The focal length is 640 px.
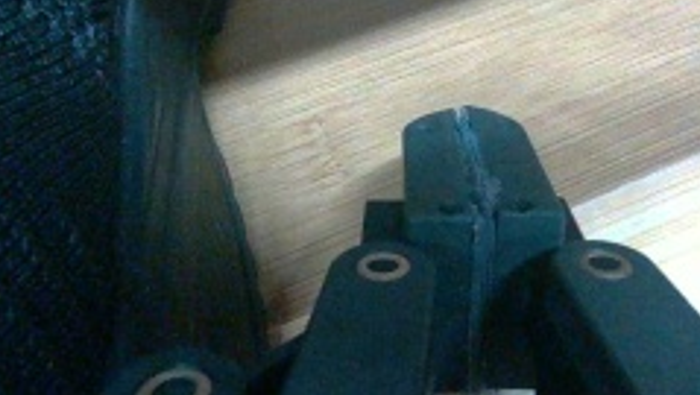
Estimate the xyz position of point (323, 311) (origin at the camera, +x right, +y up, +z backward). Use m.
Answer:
(-0.003, -0.011, -0.065)

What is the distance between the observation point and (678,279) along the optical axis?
0.336 ft

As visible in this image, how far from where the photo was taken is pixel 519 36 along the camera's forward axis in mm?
132

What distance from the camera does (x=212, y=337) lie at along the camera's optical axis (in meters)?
0.083

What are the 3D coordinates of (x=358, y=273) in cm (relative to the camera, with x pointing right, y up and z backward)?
(0.1, -0.8, -7.1)

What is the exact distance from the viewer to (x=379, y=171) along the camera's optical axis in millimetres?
122

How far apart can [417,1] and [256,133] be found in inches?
1.90

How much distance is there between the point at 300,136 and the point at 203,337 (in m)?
0.057

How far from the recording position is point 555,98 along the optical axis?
0.405 feet

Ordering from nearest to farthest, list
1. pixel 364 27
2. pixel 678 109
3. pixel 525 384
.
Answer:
pixel 525 384 → pixel 678 109 → pixel 364 27

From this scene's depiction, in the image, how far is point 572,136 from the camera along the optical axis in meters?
0.119

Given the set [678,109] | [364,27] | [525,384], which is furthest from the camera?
[364,27]

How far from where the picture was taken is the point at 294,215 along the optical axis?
0.393 feet

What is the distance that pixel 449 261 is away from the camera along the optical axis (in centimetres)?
7.7

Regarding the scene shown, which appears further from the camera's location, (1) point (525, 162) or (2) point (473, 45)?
(2) point (473, 45)

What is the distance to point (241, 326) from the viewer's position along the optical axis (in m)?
0.091

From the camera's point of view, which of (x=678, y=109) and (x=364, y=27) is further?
(x=364, y=27)

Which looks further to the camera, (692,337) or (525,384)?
(525,384)

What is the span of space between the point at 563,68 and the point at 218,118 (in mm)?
73

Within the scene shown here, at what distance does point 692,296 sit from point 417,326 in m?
0.063

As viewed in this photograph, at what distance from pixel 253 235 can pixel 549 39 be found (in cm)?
7.4

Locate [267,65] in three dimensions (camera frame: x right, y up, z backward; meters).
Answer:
(-0.018, 0.029, -0.139)
